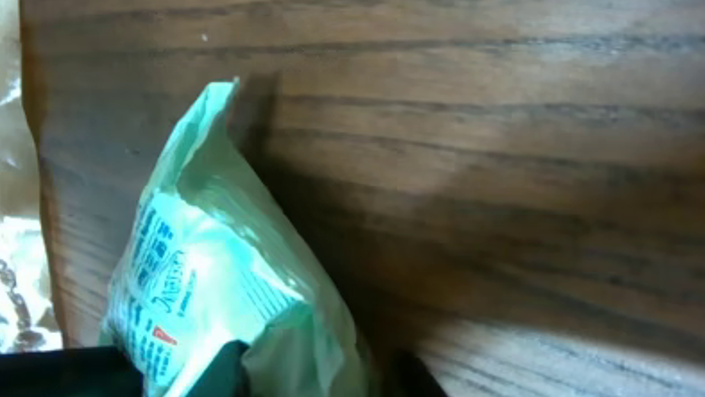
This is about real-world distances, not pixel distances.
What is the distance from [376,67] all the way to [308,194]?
0.099ft

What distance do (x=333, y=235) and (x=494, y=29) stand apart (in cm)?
5.0

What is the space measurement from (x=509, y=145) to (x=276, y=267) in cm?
3.9

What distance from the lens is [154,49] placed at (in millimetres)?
116

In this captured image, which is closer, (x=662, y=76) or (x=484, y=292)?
(x=662, y=76)

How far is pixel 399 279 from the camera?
10.7cm

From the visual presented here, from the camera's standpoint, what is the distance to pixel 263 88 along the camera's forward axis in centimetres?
10.5

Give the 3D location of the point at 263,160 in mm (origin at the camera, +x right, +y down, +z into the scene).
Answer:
(-17, -8, 113)

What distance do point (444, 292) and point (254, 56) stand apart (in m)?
0.054

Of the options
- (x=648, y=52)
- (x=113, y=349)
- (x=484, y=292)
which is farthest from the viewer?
(x=113, y=349)

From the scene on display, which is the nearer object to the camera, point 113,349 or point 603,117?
point 603,117

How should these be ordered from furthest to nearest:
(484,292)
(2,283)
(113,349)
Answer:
(2,283) → (113,349) → (484,292)

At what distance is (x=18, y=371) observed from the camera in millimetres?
130

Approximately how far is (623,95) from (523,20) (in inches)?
0.64

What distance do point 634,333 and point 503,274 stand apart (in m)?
0.020

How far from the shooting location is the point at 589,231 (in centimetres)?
8.5

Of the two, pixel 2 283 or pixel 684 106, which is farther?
pixel 2 283

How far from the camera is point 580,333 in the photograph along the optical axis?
0.093 m

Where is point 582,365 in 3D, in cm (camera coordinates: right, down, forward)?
(3.7, 2.7, 9.5)

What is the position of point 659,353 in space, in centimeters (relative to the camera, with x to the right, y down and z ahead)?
(4.5, 2.3, 8.7)

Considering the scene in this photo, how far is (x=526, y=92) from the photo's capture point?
0.081 meters

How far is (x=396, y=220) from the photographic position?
0.102 metres

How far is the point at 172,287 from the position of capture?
0.098 m
